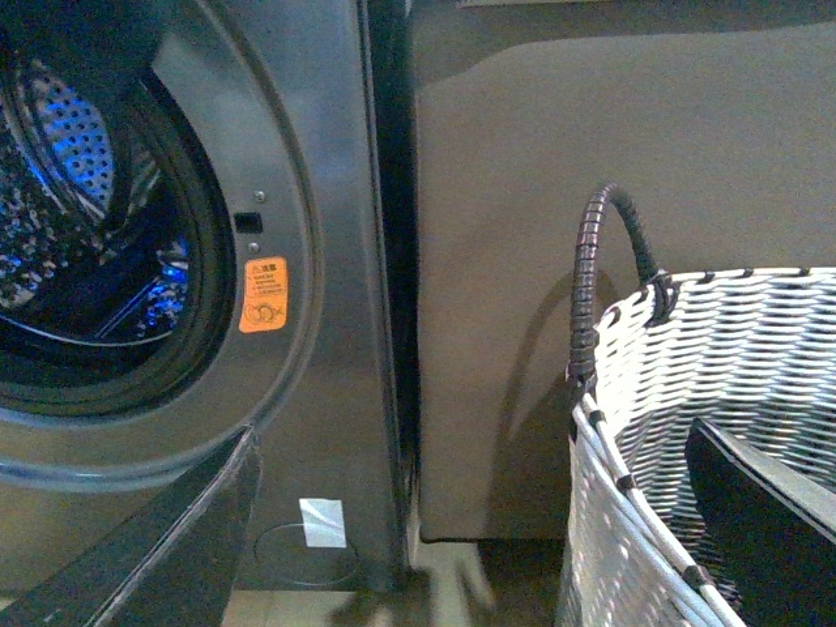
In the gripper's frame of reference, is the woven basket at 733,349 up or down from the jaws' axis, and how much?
down: 0.154 m
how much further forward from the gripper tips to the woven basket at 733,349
0.266 m
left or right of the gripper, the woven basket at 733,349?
right
